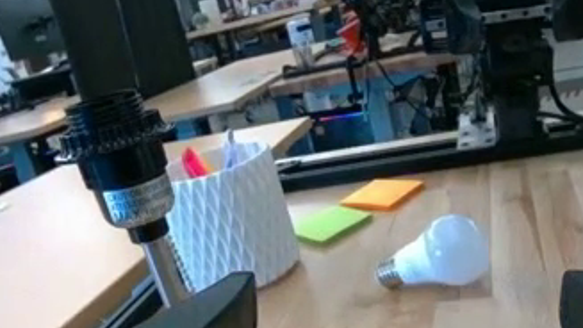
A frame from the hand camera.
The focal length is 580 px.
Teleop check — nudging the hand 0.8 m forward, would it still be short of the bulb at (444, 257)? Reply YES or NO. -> NO
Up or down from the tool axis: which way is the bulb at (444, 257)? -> Shift down.
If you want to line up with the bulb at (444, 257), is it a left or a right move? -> From what I can see, right.
